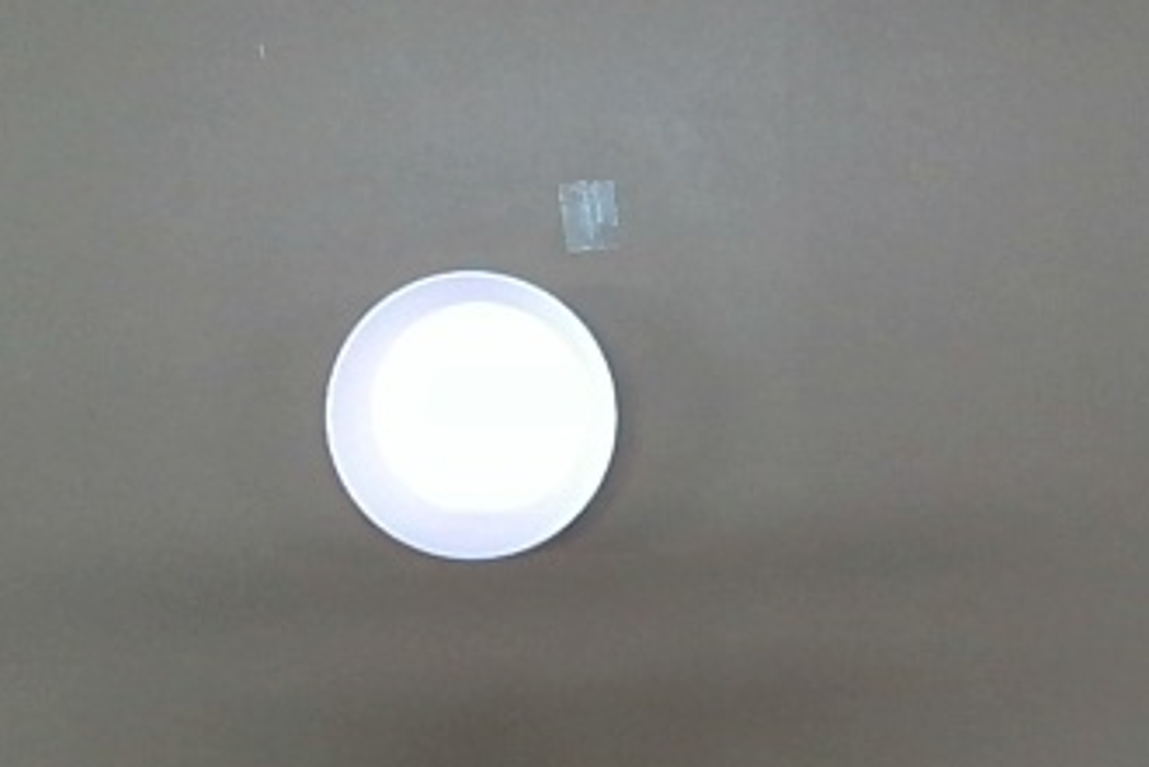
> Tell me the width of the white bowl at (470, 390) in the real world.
About 123 mm.
